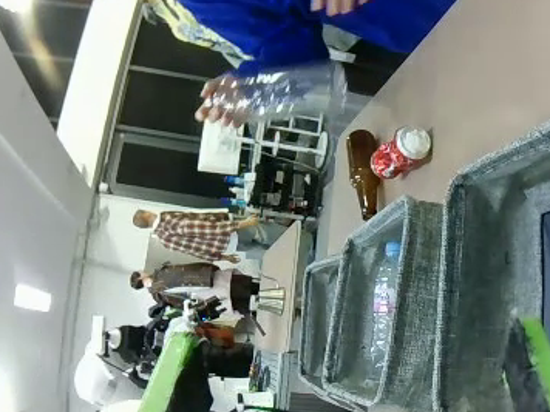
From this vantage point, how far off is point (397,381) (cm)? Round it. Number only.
50
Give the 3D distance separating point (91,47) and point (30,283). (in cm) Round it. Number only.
214
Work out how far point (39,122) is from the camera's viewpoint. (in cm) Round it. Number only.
404
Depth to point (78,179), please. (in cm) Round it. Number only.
510
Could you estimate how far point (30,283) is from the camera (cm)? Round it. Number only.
417
